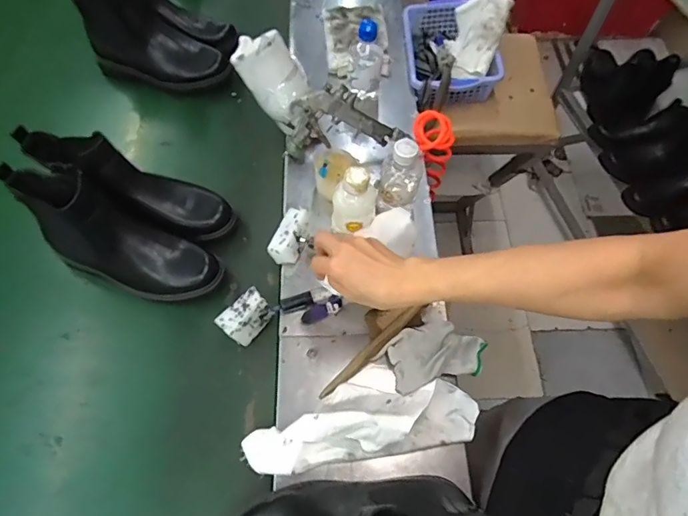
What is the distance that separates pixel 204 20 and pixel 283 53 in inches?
12.86

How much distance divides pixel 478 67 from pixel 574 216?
3.325ft

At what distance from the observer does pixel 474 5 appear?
0.864m

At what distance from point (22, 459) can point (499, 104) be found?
0.956m

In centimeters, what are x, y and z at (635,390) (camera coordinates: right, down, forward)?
(80.9, 36.7, 123.1)

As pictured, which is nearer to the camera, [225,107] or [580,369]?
[225,107]

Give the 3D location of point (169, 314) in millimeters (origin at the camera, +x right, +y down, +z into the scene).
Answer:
(-252, 82, 642)

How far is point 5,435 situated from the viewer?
1.879 feet

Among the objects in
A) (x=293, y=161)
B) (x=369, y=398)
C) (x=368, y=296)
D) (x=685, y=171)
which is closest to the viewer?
(x=368, y=296)

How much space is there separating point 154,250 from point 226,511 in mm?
361

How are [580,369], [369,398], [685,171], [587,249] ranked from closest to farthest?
[587,249]
[369,398]
[685,171]
[580,369]

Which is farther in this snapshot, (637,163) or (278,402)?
(637,163)

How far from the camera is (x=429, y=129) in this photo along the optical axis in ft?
2.570

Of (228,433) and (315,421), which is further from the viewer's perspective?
(228,433)

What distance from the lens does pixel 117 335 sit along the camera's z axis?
632 mm

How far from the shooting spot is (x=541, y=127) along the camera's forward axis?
87.1cm

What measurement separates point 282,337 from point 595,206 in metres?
1.495

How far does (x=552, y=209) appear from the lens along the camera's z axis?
5.285ft

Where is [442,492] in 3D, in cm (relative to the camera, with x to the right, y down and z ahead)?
(9.8, 23.3, 44.2)

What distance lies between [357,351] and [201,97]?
596 millimetres

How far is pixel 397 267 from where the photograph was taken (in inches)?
18.15

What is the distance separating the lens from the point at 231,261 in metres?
0.677

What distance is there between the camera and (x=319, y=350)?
1.946ft
